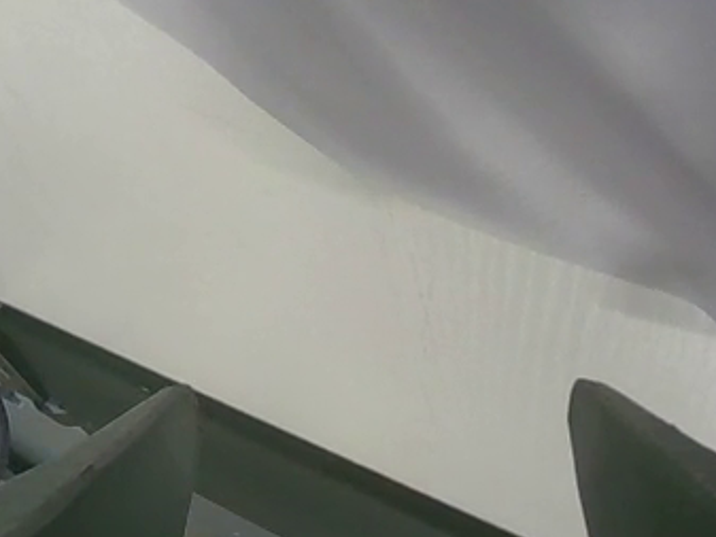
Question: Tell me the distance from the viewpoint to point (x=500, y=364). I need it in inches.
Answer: around 7.9 inches

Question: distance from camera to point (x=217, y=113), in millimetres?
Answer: around 179 millimetres

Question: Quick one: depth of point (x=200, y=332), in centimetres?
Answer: around 28.9 centimetres

